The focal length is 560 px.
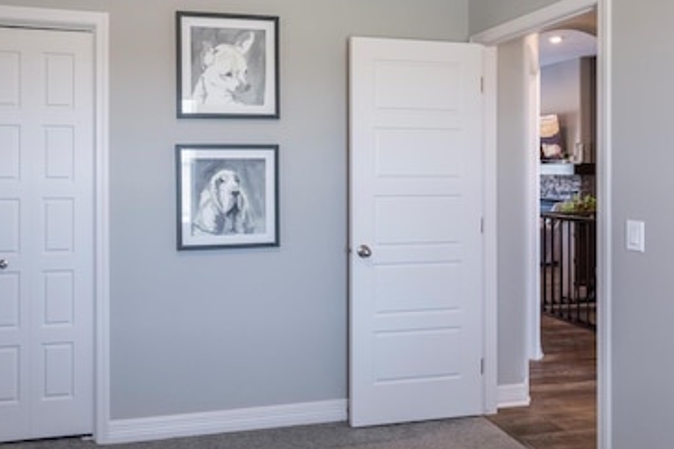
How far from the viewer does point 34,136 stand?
258 cm

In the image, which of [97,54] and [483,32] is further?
[483,32]

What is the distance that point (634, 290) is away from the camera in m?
2.48

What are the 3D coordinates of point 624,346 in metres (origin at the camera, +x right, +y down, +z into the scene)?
(1.14, 0.48, 2.54)

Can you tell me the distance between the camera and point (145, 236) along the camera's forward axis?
9.09ft

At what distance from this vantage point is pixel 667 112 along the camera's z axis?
2281mm

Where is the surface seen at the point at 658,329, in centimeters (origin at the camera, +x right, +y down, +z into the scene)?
(119, 38, 240)

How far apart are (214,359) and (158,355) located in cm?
30

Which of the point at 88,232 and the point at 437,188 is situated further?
the point at 437,188

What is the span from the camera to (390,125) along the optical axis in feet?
10.1

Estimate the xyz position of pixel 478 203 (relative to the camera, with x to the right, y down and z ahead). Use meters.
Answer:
(0.77, -0.14, 3.33)

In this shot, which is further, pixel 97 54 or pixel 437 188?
pixel 437 188

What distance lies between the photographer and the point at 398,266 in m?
3.17

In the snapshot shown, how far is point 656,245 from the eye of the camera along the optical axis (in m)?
2.38

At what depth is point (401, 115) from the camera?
3.09 m

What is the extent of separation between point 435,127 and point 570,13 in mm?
836

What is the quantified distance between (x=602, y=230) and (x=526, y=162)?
1091 mm

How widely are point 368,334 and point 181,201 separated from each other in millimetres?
1239

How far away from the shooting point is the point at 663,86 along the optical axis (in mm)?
2283

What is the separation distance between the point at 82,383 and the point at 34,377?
0.79 feet

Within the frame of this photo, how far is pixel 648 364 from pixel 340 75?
1905mm
